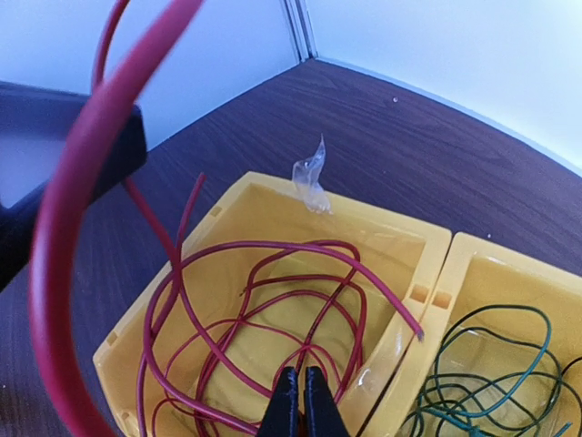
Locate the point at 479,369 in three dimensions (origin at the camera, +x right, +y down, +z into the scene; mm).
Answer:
(110, 91, 146)

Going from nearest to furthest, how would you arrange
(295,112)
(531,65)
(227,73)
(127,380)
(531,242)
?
1. (127,380)
2. (531,242)
3. (531,65)
4. (295,112)
5. (227,73)

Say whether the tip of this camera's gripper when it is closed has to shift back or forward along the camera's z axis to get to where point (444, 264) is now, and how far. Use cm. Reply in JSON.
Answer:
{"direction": "forward", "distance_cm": 2.6}

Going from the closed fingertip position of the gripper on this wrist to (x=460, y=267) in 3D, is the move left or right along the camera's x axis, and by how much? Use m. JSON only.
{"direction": "right", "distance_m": 0.066}

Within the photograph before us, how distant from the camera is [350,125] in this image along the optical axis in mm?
322

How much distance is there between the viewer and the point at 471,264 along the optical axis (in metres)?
0.118

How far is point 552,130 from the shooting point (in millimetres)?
237

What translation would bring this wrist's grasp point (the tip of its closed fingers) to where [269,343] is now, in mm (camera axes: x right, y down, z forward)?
(-19, 29, 99)

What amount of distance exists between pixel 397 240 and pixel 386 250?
11 mm

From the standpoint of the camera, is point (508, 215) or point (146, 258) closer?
point (508, 215)

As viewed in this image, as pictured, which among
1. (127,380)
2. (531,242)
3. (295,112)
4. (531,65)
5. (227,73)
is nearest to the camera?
(127,380)

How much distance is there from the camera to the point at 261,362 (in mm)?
184

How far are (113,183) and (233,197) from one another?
0.343 feet

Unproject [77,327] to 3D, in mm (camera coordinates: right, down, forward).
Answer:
(-210, 107, 233)

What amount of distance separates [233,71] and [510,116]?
0.412m

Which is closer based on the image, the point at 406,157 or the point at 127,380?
the point at 127,380

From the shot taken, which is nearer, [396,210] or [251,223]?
[251,223]

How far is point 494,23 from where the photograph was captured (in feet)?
0.736

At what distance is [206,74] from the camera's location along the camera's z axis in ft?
1.448

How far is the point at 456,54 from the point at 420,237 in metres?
0.285

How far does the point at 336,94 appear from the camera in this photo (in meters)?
0.372

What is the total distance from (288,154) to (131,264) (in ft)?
0.632

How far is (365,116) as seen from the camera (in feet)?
1.074

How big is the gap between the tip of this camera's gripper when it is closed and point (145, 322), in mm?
85

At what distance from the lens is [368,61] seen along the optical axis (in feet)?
1.380

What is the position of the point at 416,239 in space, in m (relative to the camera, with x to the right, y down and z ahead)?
(0.053, 0.010, 0.129)

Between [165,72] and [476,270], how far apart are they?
0.461m
